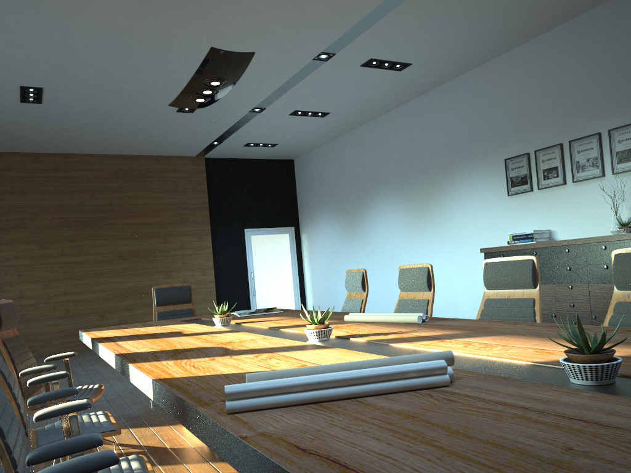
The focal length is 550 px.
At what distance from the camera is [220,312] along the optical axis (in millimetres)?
4039

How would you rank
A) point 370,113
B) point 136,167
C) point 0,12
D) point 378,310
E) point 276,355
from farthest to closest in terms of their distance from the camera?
point 136,167 → point 378,310 → point 370,113 → point 0,12 → point 276,355

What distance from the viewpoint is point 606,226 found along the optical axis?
5952 mm

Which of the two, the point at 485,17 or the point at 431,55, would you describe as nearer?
the point at 485,17

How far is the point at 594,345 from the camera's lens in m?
1.43

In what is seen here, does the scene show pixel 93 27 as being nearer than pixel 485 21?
Yes

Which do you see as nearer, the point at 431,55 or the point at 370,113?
the point at 431,55

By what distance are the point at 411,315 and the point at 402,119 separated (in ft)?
21.2

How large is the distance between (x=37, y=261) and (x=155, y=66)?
16.9 feet

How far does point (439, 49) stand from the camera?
6705 mm

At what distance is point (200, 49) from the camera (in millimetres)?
6109

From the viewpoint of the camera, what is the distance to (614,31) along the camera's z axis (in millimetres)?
5720

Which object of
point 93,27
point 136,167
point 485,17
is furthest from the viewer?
point 136,167

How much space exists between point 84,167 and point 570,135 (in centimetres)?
837

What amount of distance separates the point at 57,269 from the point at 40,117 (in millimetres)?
3116

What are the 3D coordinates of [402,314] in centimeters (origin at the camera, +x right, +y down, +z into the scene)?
(51, 31, 317)

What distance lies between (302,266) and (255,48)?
6.79 metres

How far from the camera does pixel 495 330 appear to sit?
98.5 inches

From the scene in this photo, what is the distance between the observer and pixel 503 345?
81.2 inches

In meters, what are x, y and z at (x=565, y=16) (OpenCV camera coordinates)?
(2.78, -2.72, 6.06)

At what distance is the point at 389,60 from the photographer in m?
6.91

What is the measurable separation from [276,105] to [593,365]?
299 inches

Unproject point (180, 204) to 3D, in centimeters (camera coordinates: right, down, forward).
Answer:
(-276, -116, 1114)
